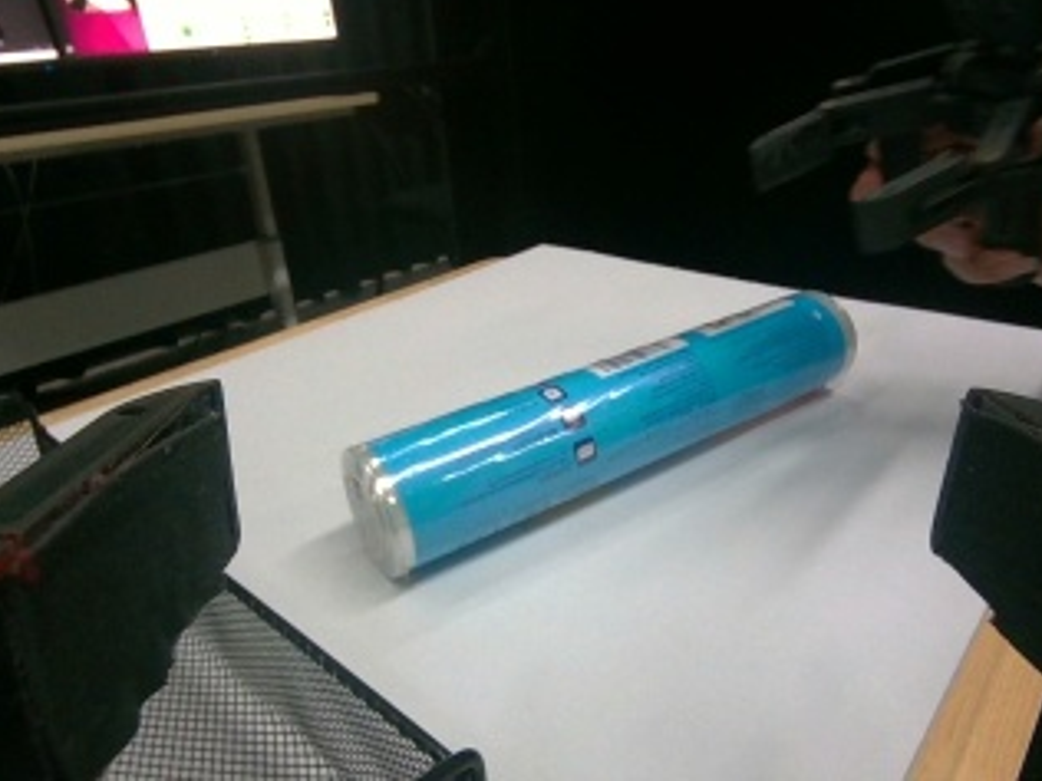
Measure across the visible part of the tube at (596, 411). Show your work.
True size ~ 5.9 cm
Opposite edges: (577, 369), (626, 477)
Size in the image = sqrt((626 - 577)**2 + (477 - 369)**2) = 119 px
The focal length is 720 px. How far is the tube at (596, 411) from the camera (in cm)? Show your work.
Distance = focal length * true size / size in the image = 720 * 5.9 / 119 = 35.7 cm
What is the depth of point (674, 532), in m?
0.335
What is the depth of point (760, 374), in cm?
38.8
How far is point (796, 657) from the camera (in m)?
0.265
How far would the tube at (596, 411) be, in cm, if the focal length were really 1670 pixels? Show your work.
Distance = focal length * true size / size in the image = 1670 * 5.9 / 119 = 82.8 cm
